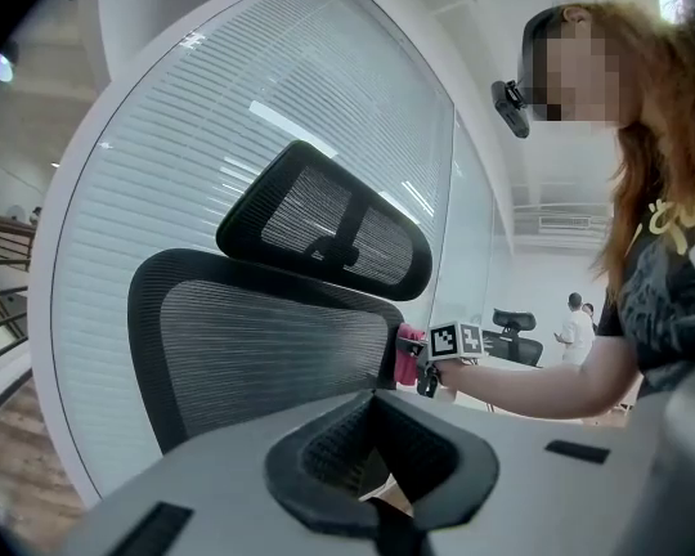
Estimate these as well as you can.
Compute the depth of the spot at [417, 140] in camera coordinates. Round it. I'd say 73 centimetres.
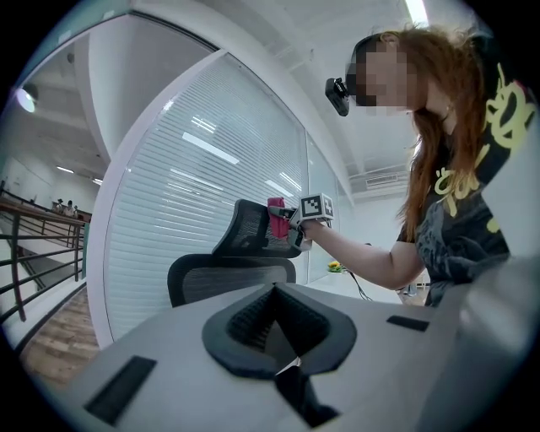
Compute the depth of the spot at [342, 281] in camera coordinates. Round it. I'd say 92 centimetres.
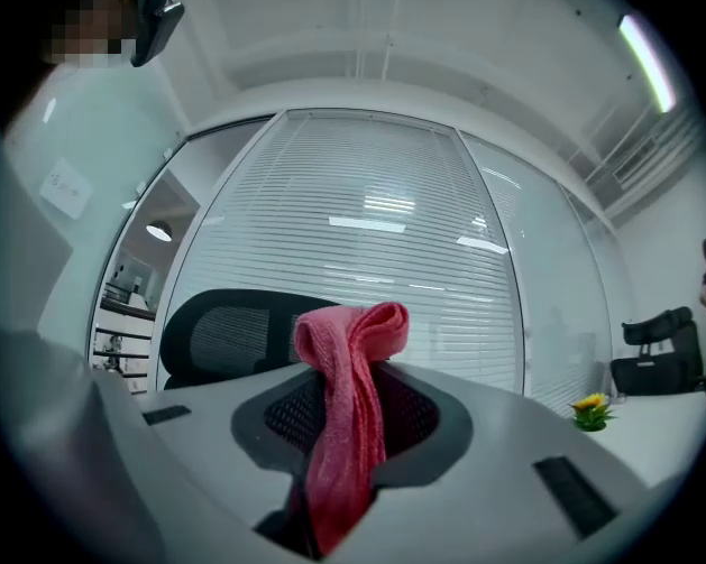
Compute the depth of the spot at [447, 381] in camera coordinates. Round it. I'd say 7 centimetres.
